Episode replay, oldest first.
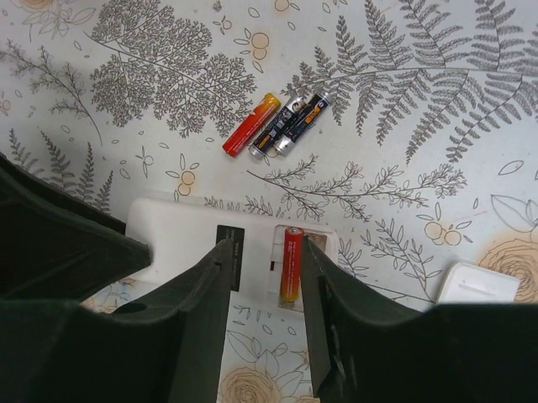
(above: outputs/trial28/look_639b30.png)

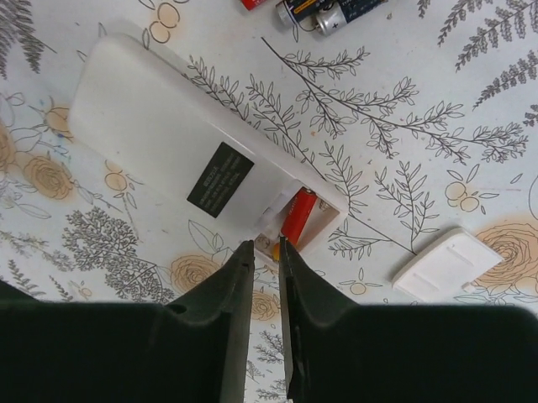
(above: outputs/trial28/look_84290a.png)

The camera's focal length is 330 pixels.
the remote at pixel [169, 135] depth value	14.4 centimeters
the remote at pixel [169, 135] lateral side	left
